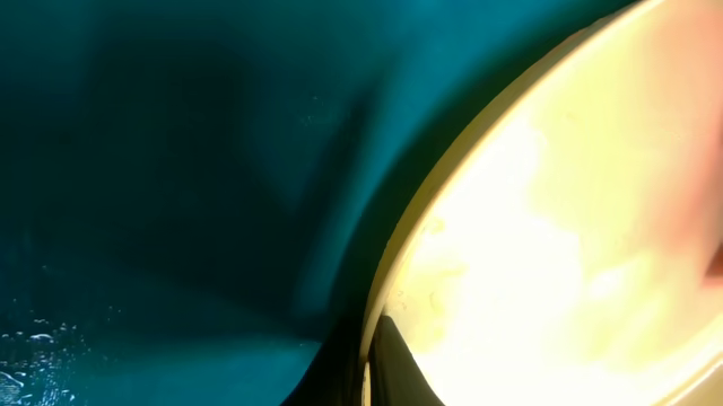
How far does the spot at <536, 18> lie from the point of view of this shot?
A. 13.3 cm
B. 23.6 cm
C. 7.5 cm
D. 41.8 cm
C
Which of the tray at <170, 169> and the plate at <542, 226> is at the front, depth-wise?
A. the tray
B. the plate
A
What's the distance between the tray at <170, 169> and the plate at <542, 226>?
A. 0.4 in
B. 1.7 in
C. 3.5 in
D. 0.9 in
C
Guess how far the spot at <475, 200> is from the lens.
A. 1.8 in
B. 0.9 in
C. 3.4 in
C
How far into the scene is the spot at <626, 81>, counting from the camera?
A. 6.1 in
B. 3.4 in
B
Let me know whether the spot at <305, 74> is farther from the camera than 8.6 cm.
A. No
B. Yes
A
